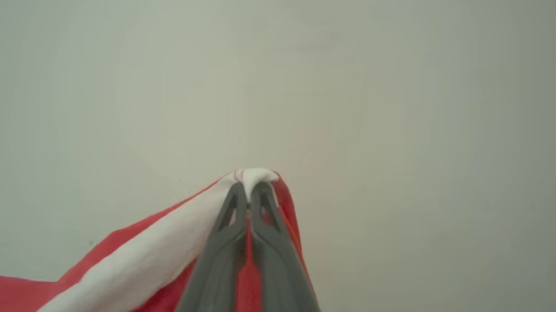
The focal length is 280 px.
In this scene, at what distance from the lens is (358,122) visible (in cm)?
41.5

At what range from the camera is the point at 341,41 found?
15.99 inches

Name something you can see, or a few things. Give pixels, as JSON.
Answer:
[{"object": "waistband", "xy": [124, 264]}]

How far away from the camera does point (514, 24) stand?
0.379 m

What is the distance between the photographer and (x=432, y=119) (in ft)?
1.298

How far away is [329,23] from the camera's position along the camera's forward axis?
0.406 meters

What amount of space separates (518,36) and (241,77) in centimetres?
37.9

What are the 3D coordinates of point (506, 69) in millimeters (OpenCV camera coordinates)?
(299, -113, 382)

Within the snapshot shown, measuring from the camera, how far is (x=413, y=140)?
40.2 centimetres

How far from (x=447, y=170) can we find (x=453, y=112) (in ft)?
0.261

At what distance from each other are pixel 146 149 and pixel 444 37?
49.6 cm

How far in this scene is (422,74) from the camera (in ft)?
1.294

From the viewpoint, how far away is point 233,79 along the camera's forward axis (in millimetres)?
459

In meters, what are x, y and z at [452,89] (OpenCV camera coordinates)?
(0.233, -0.088, 0.389)

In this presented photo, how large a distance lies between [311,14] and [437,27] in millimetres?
169
